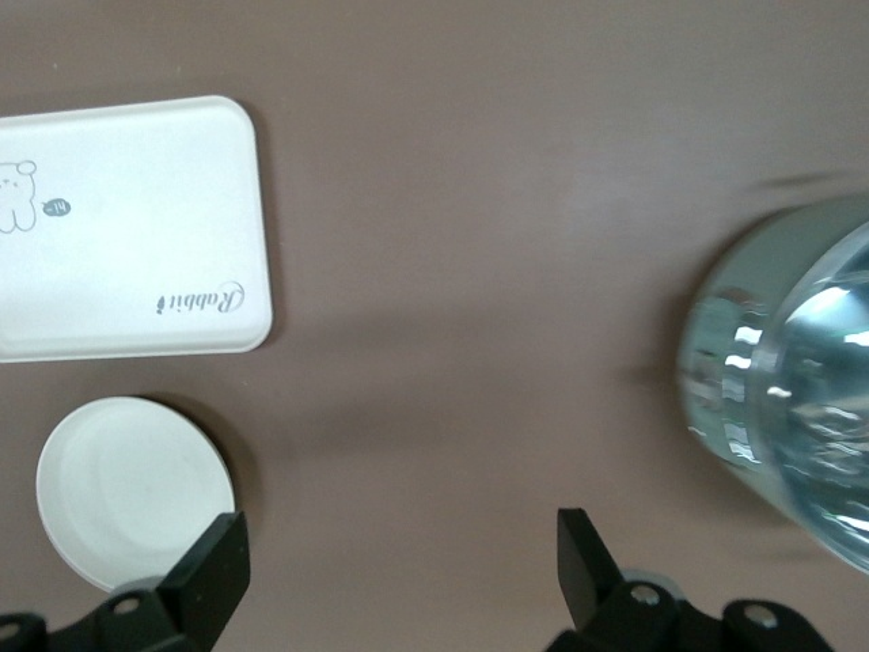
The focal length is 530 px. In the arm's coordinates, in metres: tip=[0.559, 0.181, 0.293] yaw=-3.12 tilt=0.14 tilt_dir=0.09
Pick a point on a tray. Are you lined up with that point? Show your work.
Tray: at (128, 232)
Where the gripper would land: (468, 355)
Error right in the image ≈ -0.303 m
Error up in the image ≈ 0.109 m
Image right, in the arm's axes = (cos(yaw), sin(yaw)) = (cos(-3.12), sin(-3.12)) = (-1.000, -0.022)
Image up, in the arm's axes = (-sin(yaw), cos(yaw)) = (0.022, -1.000)
Move = error right × image right + error up × image up = -0.303 × (-1.000, -0.022) + 0.109 × (0.022, -1.000) = (0.305, -0.102) m
New position = tip + move = (0.559, 0.181) + (0.305, -0.102) = (0.864, 0.079) m
Length of the move = √(0.305² + (-0.102)²) = 0.322 m
Lined up (within 0.02 m)? 0.322 ≥ 0.02, so no
